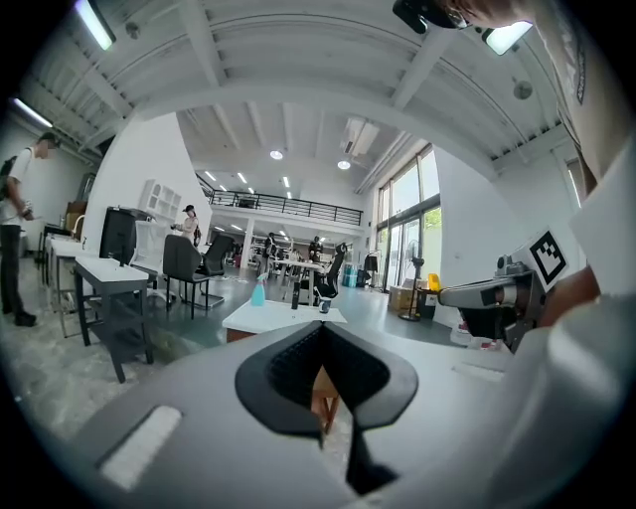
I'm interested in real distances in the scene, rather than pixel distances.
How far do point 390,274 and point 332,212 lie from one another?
3706 mm

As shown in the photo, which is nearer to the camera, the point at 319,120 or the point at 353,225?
the point at 319,120

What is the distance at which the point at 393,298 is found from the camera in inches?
118.31

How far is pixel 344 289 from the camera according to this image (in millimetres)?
4693

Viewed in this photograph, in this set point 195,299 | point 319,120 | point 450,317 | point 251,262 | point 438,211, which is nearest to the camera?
point 195,299

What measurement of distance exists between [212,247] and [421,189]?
185.67 inches

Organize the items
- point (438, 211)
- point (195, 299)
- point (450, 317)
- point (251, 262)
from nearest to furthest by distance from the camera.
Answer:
point (195, 299), point (450, 317), point (438, 211), point (251, 262)

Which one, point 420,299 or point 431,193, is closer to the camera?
point 420,299

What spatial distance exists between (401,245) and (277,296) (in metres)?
3.738

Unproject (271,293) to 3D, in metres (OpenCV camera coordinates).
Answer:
(-0.983, 0.855, 2.923)

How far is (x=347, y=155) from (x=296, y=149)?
90.05 inches

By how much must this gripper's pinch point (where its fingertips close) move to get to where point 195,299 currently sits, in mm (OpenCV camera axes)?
(-1694, 594, 1527)

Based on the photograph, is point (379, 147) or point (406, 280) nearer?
point (406, 280)

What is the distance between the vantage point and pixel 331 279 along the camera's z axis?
1.979 m

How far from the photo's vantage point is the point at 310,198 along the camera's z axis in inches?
260.46

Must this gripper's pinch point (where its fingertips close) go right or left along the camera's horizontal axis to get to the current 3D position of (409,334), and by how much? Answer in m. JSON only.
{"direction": "right", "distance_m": 1.186}

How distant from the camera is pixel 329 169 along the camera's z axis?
260.95 inches

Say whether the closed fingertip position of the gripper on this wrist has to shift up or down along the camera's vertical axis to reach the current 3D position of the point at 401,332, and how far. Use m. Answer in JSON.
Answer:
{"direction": "down", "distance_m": 1.036}

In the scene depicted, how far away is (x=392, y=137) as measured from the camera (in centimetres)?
418.6

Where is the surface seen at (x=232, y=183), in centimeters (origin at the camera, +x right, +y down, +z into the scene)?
(-507.9, -397.0, 751.6)

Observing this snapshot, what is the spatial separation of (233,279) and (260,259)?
3.856ft

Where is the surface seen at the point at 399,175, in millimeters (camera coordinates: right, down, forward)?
(2768, -2653, 4511)

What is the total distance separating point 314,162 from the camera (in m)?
6.518

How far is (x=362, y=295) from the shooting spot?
406.1cm

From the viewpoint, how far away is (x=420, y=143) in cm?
314.5

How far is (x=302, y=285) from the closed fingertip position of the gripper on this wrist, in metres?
2.026

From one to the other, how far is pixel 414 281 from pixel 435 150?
2988 mm
